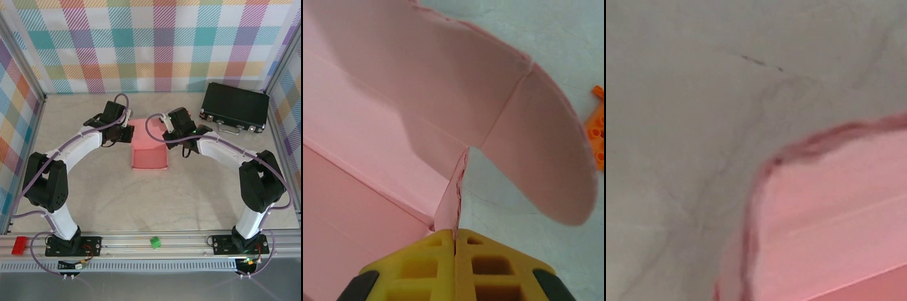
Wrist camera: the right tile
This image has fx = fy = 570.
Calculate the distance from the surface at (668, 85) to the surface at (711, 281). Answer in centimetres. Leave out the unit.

8

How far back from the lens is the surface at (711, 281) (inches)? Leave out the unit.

8

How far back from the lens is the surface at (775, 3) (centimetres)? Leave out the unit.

23

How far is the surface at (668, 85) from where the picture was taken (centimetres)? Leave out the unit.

22

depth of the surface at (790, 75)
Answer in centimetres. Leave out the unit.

23

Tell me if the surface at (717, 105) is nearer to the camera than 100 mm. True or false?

False

